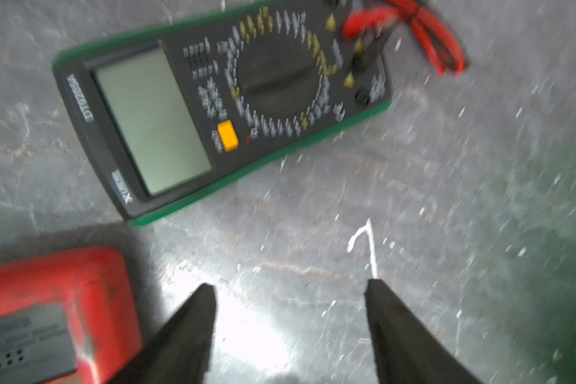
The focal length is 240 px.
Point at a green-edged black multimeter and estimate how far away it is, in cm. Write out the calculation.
Pixel: (194, 99)
Edges: (82, 144), (352, 57)
Span in pixels = sqrt((352 - 82)^2 + (144 - 57)^2) = 284 px
Actual span: about 14.7 cm
Depth = focal length * actual span / span in pixels = 240 * 14.7 / 284 = 12.4 cm
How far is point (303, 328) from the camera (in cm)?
17.0
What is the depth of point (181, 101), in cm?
12.2
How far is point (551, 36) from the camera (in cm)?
19.9
